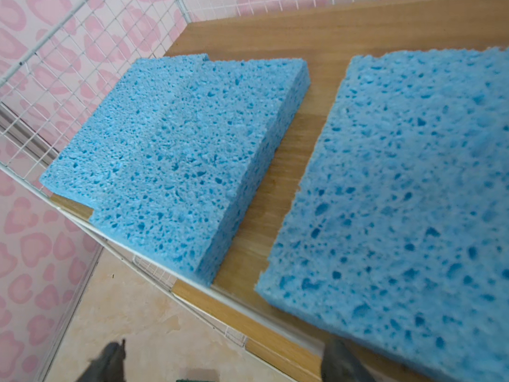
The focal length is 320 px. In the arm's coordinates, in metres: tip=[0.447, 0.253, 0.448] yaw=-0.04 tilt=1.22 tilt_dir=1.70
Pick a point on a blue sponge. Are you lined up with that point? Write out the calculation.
Blue sponge: pixel (416, 261)
Where the gripper would land, going straight down: (226, 364)
Gap right in the image ≈ 0.062 m
Gap up in the image ≈ 0.020 m
Image right, in the arm's axes = (cos(yaw), sin(yaw)) = (cos(-0.04), sin(-0.04)) = (0.999, -0.040)
Image up, in the arm's axes = (-sin(yaw), cos(yaw)) = (0.040, 0.999)
Move = gap right × image right + gap up × image up = 0.062 × (0.999, -0.040) + 0.020 × (0.040, 0.999) = (0.063, 0.018) m
Target = tip + move = (0.447, 0.253) + (0.063, 0.018) = (0.510, 0.271) m
Length of the move = √(0.063² + 0.018²) = 0.066 m
Lined up (within 0.02 m)? 0.066 ≥ 0.02, so no
